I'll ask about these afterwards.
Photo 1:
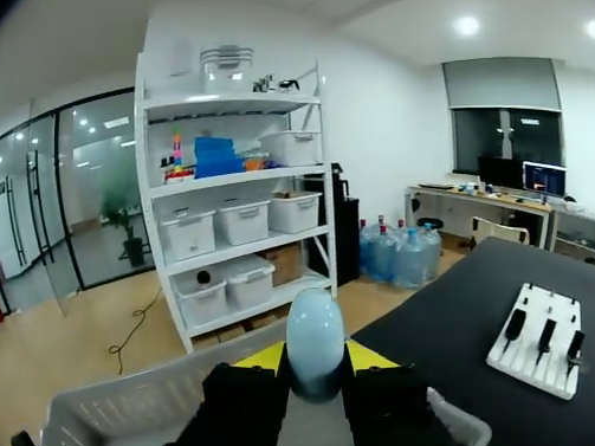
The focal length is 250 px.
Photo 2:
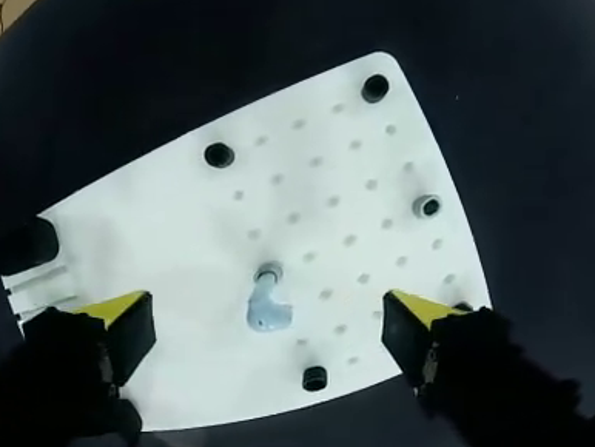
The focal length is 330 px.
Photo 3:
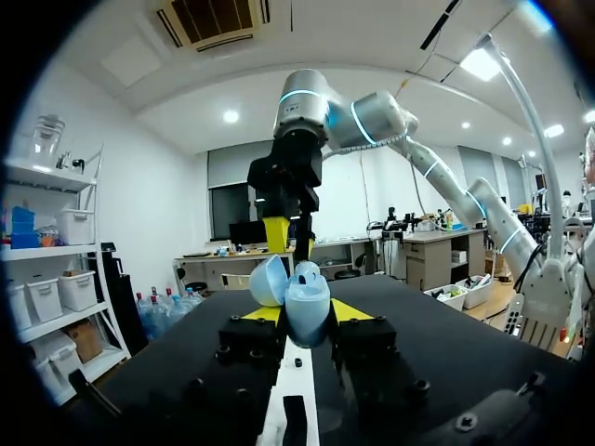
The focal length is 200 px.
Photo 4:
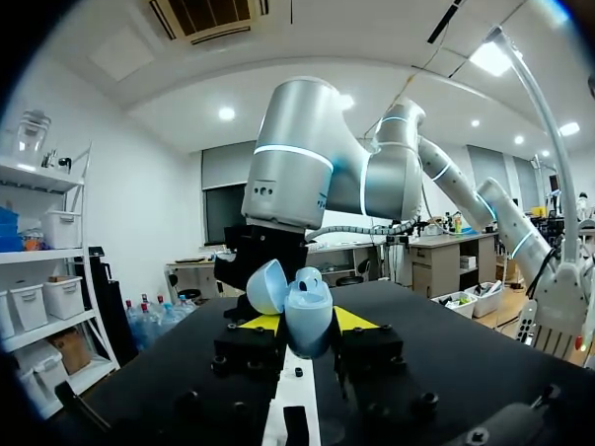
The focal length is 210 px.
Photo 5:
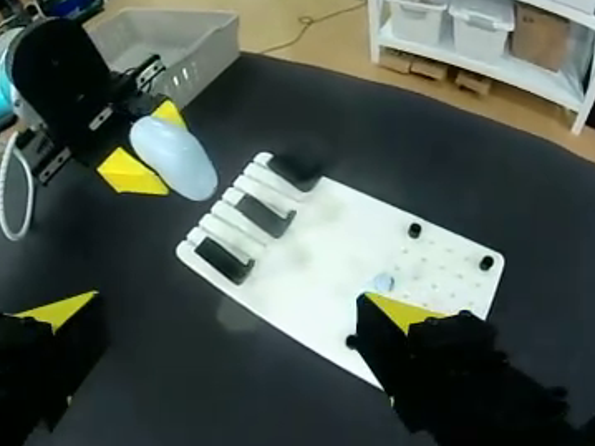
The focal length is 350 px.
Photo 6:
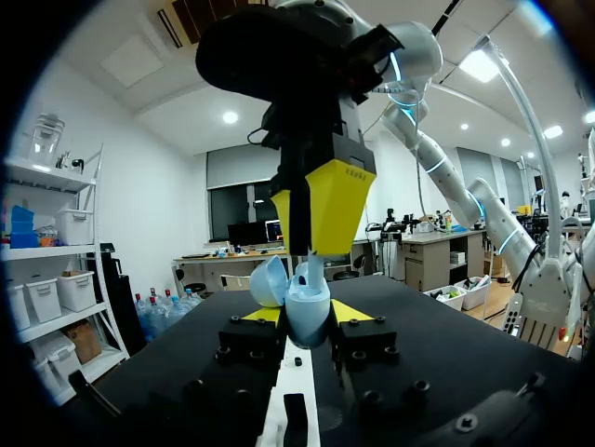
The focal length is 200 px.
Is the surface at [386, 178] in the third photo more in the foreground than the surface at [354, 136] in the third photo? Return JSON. {"answer": false}
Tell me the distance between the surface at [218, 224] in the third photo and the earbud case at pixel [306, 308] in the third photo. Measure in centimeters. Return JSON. {"answer_cm": 332.9}
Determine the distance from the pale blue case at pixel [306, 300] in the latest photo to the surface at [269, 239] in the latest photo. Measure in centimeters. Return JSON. {"answer_cm": 273.7}
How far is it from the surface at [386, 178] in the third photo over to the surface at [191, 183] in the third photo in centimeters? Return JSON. {"answer_cm": 330.6}
